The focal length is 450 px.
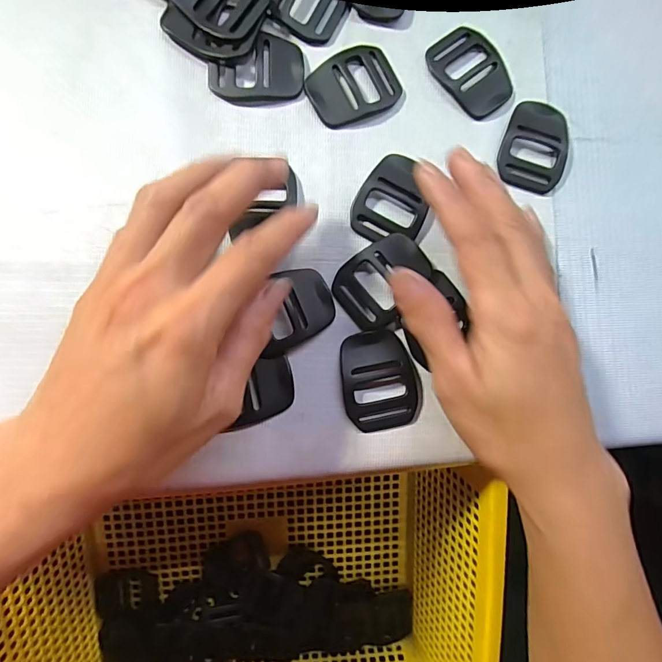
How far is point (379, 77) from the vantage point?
0.23 metres

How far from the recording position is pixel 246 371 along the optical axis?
180 mm

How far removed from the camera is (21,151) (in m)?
0.21

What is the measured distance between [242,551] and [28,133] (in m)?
0.31

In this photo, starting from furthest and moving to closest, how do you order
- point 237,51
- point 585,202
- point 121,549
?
point 121,549, point 585,202, point 237,51

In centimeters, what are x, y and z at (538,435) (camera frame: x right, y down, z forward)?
(8.1, 4.1, 17.3)

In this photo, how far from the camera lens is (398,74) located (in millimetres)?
236

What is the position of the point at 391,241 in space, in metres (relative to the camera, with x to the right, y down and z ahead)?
(0.030, -0.045, 0.222)

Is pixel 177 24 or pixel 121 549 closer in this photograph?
pixel 177 24

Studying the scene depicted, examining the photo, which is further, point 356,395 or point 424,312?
point 356,395

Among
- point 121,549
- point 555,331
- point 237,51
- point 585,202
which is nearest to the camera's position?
point 555,331

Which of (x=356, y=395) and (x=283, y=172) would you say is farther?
(x=356, y=395)

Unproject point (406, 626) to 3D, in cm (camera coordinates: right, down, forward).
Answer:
(6.3, 24.9, 37.5)

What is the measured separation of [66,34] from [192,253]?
157mm

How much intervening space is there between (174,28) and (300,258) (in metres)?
0.13

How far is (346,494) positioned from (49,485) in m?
0.24

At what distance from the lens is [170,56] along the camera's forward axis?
0.734 ft

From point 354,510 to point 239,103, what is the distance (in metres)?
0.29

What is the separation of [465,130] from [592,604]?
229 mm

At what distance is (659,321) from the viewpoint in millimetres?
240

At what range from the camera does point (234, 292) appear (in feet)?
0.53

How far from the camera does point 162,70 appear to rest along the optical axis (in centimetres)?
22.3

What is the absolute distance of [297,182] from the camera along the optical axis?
22.5 centimetres
